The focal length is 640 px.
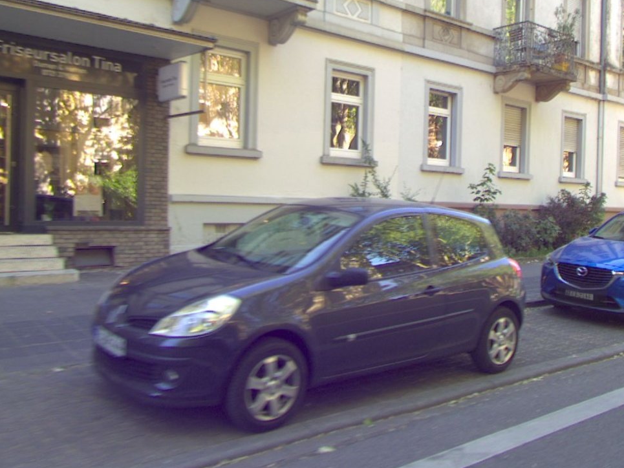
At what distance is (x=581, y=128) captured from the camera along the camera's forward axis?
1869 centimetres

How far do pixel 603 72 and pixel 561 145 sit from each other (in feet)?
10.4

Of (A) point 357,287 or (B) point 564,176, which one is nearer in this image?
(A) point 357,287

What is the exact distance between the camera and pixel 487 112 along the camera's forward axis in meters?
15.7

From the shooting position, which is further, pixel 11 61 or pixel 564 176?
pixel 564 176

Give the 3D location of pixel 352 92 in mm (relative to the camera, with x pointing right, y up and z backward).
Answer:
(835, 2809, -13131)

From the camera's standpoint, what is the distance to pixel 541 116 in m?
17.1

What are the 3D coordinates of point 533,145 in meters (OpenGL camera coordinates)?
(5.96, 2.30, -16.98)

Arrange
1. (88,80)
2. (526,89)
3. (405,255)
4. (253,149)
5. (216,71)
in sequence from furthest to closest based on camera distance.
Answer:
1. (526,89)
2. (216,71)
3. (253,149)
4. (88,80)
5. (405,255)

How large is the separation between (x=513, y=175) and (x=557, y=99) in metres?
2.91

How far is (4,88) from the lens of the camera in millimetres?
9267

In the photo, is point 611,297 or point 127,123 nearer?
point 611,297

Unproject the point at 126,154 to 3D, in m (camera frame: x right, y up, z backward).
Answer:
(-3.08, 1.27, -10.76)

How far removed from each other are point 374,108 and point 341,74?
978 mm

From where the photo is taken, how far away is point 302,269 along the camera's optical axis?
444cm

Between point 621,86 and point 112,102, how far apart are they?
15.5 meters

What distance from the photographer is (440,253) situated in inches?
210

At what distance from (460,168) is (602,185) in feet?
22.1

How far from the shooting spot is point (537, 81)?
16.9 metres

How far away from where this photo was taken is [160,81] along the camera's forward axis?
1025 cm

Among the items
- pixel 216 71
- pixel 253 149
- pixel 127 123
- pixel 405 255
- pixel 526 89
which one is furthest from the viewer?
pixel 526 89

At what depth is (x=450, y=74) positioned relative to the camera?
1478cm

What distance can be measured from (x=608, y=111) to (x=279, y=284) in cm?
1782
